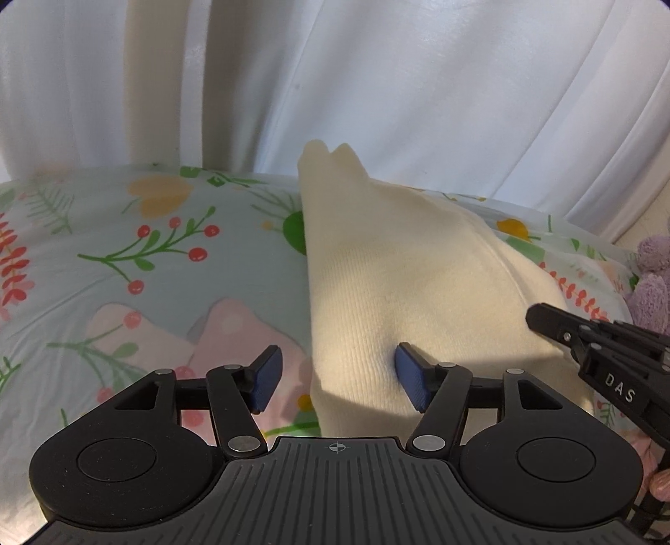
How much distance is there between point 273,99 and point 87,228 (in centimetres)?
21.0

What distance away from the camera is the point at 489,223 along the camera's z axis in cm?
38.7

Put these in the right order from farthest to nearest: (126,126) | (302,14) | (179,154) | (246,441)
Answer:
(179,154)
(126,126)
(302,14)
(246,441)

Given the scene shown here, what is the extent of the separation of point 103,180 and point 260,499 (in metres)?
0.32

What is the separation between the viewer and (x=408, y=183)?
1.315 ft

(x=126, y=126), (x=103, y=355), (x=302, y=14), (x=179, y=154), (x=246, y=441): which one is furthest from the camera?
(x=179, y=154)

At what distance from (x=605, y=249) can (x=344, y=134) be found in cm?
51.4

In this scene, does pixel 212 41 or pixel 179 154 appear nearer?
pixel 212 41

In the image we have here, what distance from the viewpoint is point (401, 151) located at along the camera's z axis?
1.169 feet

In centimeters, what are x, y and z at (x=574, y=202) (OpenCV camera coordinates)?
(42.0, -13.2, 42.4)

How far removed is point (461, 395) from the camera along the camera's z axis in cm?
8.0

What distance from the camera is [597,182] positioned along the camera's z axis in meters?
0.39

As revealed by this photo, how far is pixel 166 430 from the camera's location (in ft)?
0.20

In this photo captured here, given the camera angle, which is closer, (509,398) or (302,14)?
(509,398)

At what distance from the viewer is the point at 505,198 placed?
433 millimetres

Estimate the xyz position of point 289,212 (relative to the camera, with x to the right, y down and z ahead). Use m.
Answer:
(-0.040, -0.055, 0.264)

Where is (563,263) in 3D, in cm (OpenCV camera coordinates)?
(29.5, -1.8, 33.0)

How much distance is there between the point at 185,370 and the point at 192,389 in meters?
0.09

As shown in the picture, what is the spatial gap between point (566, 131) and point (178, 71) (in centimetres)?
48.2

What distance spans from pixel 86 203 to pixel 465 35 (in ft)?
1.31

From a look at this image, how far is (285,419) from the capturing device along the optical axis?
0.16 meters

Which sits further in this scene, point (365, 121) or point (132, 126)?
point (365, 121)

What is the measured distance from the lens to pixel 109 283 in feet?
0.60
